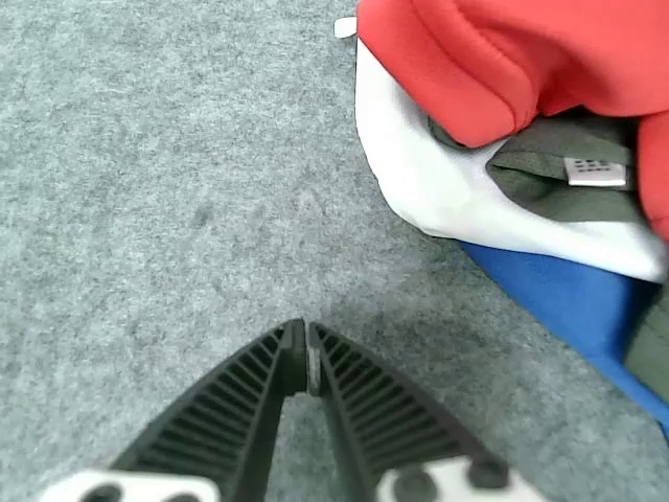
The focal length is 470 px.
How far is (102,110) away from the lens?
0.197 metres

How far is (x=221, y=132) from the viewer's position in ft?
0.644

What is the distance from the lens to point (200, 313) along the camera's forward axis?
16.5 cm

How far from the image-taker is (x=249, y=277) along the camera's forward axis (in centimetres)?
17.1

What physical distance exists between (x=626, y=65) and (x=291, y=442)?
13.8cm

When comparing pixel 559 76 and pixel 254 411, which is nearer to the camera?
pixel 254 411

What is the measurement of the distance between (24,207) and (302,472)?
13.9 cm

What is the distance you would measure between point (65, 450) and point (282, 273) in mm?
87

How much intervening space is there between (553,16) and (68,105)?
7.25 inches

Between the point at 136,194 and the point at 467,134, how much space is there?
124 mm

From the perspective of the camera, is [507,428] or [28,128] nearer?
[507,428]

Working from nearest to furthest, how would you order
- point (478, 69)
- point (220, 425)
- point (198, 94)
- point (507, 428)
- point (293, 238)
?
point (220, 425) → point (478, 69) → point (507, 428) → point (293, 238) → point (198, 94)

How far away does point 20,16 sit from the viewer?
21.7 cm

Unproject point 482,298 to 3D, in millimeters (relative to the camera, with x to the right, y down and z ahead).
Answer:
(55, 17, 172)

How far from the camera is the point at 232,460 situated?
0.277 ft

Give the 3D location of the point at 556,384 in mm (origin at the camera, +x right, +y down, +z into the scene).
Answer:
(76, 45, 161)

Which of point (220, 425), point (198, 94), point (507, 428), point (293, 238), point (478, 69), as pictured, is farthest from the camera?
point (198, 94)

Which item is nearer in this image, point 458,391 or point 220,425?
point 220,425

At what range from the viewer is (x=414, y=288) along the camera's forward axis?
0.565 ft

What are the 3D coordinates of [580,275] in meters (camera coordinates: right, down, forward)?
(0.081, 0.008, 0.155)

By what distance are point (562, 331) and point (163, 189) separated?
153mm

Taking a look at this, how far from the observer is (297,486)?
0.144 metres

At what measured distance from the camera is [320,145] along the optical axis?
0.196 m
